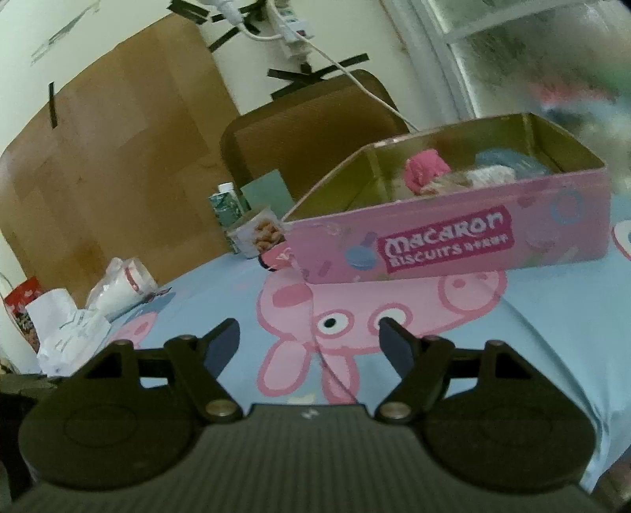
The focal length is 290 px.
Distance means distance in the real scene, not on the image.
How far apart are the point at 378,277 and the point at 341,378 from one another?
104 millimetres

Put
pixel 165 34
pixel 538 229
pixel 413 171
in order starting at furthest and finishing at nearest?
1. pixel 165 34
2. pixel 413 171
3. pixel 538 229

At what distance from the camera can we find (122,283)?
491 millimetres

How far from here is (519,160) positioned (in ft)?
0.850

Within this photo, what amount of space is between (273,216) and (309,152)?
177 mm

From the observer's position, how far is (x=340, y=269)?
268mm

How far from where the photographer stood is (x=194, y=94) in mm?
494

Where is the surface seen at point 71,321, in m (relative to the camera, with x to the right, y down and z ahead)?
(-0.431, 0.122, 0.400)

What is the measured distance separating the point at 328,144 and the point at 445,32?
375mm

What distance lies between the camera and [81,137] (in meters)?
0.479

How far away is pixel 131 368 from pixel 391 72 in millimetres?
695

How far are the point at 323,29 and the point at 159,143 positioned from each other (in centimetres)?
42.6

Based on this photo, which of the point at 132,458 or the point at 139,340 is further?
the point at 139,340

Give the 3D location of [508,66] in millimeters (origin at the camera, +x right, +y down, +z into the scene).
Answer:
(356, -333, 349)

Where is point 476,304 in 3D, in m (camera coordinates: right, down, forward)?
(0.117, 0.035, 0.178)

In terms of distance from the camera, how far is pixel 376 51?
53.0cm

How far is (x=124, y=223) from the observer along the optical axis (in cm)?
56.9

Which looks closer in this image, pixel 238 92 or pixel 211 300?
pixel 211 300

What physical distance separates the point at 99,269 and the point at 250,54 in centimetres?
60.4

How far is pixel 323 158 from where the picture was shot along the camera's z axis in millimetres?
563

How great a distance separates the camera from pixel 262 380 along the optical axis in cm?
20.3

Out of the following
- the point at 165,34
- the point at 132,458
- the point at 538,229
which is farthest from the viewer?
the point at 165,34
